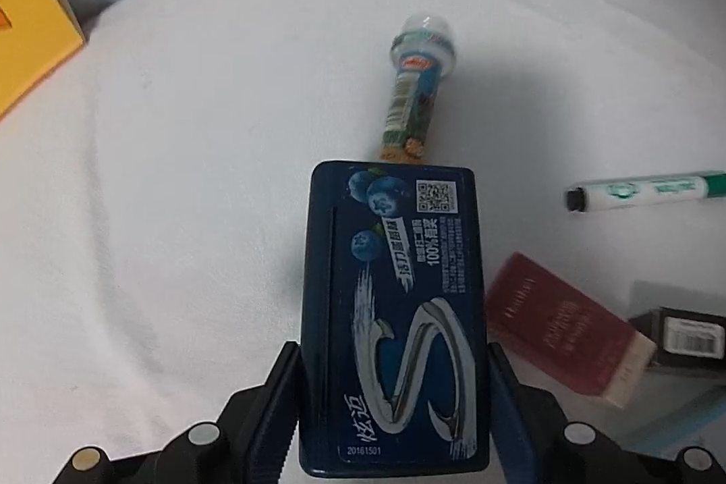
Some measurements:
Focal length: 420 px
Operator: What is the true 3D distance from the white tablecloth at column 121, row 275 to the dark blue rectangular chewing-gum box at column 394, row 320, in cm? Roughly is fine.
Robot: 15 centimetres or so.
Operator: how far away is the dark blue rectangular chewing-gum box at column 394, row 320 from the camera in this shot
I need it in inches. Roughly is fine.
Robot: Around 4 inches.
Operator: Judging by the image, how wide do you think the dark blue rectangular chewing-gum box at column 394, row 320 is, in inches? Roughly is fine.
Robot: roughly 2 inches
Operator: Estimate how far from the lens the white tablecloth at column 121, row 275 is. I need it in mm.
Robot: Roughly 176 millimetres.
